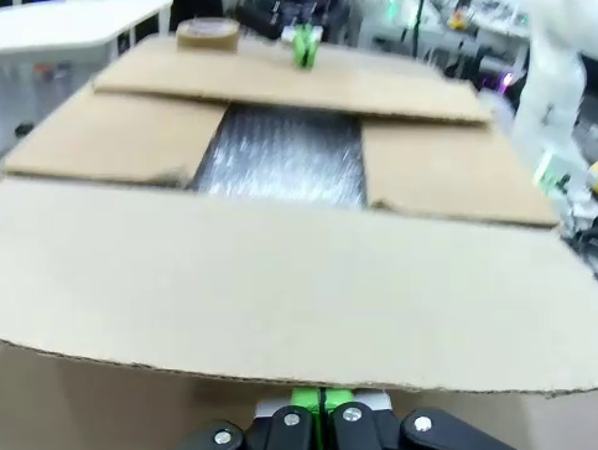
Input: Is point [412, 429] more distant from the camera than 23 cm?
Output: no
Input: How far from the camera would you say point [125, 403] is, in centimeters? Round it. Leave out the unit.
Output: 24
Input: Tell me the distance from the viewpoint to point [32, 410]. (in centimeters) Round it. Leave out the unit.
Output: 21
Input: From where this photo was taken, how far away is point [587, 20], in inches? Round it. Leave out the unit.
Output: 22
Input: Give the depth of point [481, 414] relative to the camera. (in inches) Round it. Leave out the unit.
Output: 11
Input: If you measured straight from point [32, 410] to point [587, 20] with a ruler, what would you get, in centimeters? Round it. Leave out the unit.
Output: 82
